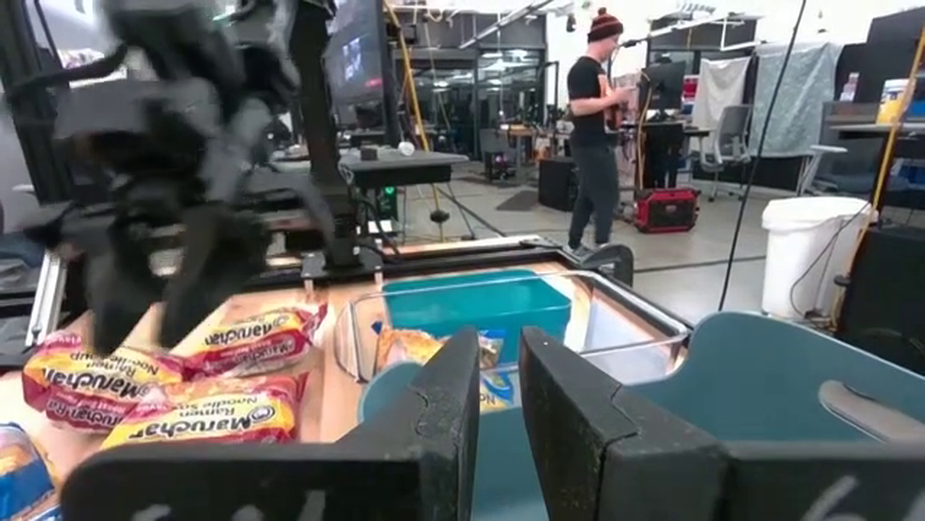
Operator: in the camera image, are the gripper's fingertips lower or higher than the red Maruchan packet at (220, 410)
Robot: higher
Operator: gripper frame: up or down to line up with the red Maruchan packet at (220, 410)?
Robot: down
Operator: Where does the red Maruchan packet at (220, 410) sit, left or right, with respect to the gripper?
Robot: left
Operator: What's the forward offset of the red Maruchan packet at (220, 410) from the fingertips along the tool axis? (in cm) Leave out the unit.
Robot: 19.4
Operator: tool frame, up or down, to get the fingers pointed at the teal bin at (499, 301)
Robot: down
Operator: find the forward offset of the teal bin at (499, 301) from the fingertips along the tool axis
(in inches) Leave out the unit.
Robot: 14.2
